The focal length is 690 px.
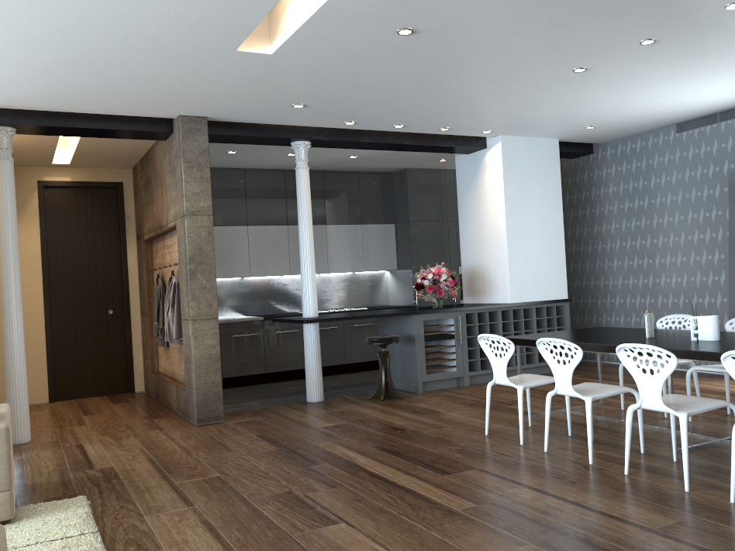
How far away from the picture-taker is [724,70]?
6.16m

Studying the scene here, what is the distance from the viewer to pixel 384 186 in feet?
35.1

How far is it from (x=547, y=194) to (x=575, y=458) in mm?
4712

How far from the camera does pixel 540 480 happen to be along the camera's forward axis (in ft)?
13.9

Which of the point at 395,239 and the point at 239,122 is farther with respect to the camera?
the point at 395,239

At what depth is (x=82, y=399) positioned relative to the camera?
8836 mm

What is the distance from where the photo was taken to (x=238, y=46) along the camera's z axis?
485 centimetres

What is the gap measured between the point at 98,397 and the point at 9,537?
17.8 feet

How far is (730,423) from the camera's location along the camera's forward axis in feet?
17.9

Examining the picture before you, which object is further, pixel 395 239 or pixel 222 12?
pixel 395 239

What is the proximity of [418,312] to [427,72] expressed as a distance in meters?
2.94

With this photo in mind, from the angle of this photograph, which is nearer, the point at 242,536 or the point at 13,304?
the point at 242,536

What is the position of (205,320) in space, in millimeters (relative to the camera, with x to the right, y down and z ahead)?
(-1565, 436, 6664)

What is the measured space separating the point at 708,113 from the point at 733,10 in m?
3.45

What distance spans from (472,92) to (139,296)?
17.3 feet

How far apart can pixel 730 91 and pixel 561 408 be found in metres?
3.63

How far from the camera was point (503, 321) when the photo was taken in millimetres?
8373

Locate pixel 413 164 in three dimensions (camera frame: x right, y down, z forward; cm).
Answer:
(68, -164, 1017)

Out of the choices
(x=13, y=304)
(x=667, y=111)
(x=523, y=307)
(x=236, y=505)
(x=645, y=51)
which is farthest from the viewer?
(x=523, y=307)

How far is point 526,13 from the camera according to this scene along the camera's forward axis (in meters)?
4.55

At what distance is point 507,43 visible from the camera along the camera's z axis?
512 centimetres

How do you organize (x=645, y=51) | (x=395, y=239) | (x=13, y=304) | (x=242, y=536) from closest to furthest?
1. (x=242, y=536)
2. (x=645, y=51)
3. (x=13, y=304)
4. (x=395, y=239)

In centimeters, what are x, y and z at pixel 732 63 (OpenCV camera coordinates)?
(315, -183, 593)
